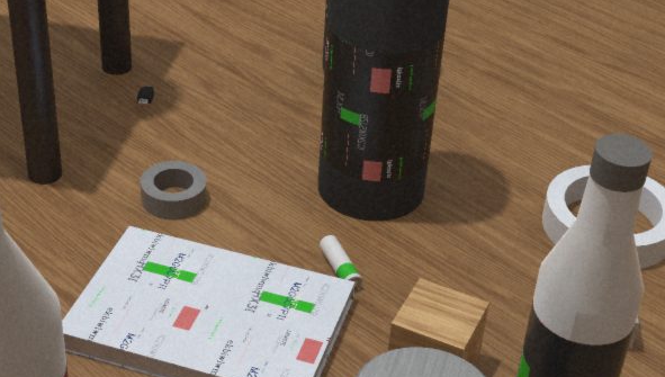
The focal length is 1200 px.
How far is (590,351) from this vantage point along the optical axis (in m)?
0.701

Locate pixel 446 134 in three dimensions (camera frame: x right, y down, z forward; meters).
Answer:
(0.100, -0.047, 1.062)

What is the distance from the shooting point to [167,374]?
810 mm

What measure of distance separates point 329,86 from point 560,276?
0.951 ft

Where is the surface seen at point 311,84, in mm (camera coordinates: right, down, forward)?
(-20, -96, 1114)

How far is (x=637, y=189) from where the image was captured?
25.67 inches

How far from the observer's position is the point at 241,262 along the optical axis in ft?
2.900

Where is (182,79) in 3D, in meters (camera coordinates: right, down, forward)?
(-0.139, -0.101, 1.110)

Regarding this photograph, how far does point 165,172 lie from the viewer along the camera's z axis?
0.968 meters

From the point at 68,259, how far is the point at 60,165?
0.105m

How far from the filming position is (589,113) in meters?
1.102

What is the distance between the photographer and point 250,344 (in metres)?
0.817

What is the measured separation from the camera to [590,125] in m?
1.086

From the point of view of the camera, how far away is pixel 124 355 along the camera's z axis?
81.1cm
